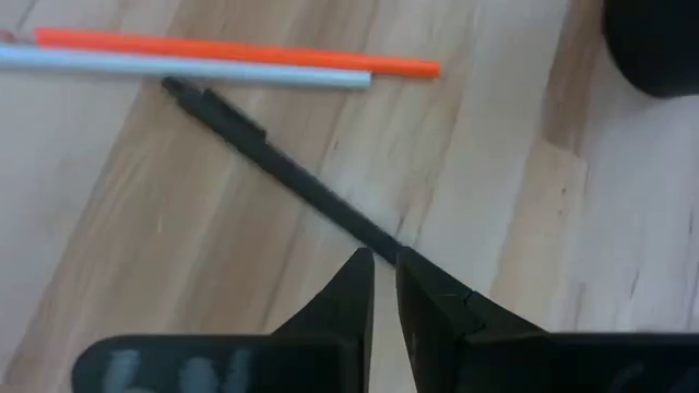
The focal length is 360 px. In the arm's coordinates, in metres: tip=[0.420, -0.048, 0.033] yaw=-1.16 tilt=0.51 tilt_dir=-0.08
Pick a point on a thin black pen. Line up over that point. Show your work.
Thin black pen: pixel (286, 176)
Spot straight below the gripper: (346, 250)
Gap right in the picture ≈ -0.027 m
Gap up in the picture ≈ 0.031 m
Picture right, in the arm's axes = (cos(yaw), sin(yaw)) = (cos(-1.16), sin(-1.16)) = (0.399, -0.917)
Picture up, in the arm's axes = (-sin(yaw), cos(yaw)) = (0.917, 0.399)
Move = gap right * picture right + gap up * picture up = -0.027 * (0.399, -0.917) + 0.031 * (0.917, 0.399) = (0.018, 0.037) m
Goal = tip + move = (0.420, -0.048) + (0.018, 0.037) = (0.438, -0.011) m
Length of the move = sqrt(0.018^2 + 0.037^2) = 0.041 m
Lined up already (within 0.02 m)? 0.041 >= 0.02, so no
